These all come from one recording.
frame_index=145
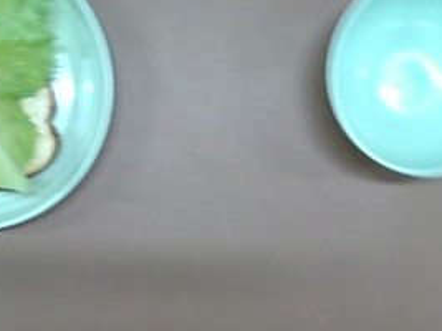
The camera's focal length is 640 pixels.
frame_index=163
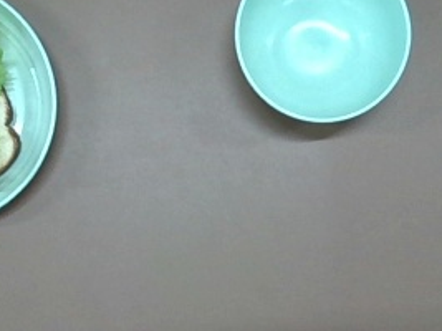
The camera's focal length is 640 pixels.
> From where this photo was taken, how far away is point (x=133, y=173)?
54.2 cm.
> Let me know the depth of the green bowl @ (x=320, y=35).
54.6 cm.
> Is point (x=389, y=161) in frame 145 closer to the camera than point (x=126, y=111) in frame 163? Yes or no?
Yes.
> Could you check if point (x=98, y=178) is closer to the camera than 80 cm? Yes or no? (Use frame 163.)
Yes.
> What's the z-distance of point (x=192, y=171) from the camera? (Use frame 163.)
54.5 cm.
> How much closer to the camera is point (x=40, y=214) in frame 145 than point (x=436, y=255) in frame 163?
8.4 cm.
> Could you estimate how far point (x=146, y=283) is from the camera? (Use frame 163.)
53.5 cm.
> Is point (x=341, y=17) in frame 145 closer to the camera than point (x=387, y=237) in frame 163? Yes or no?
Yes.
